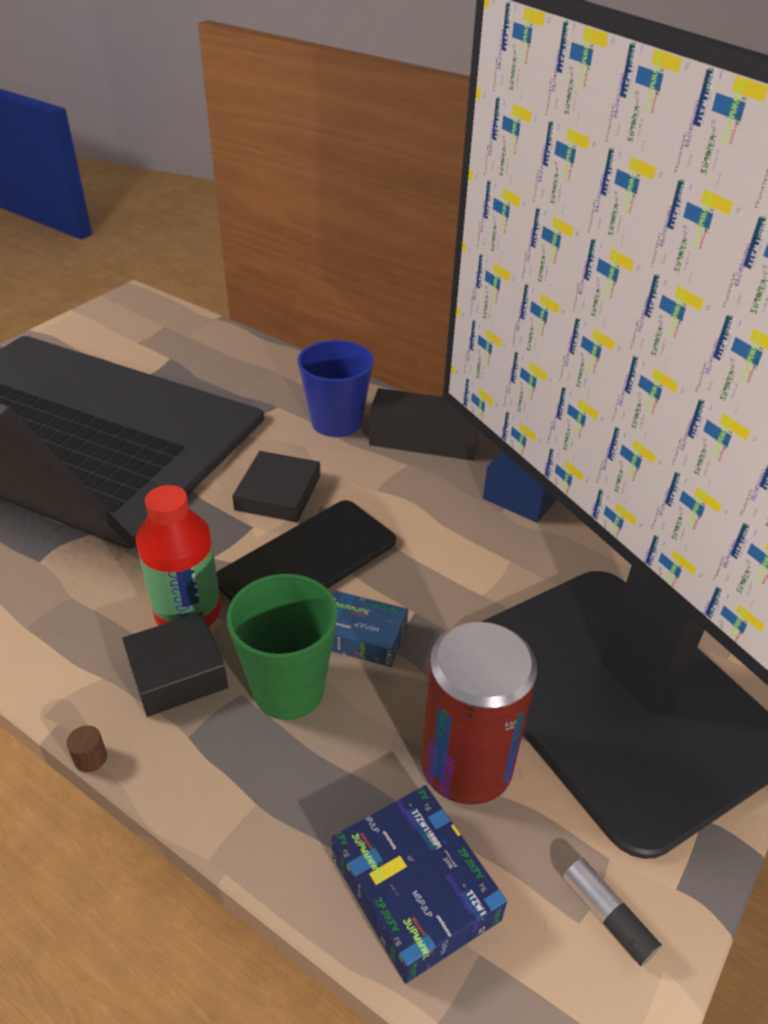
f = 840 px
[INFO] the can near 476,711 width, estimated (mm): 62
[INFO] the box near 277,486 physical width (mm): 67
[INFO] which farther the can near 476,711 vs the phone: phone
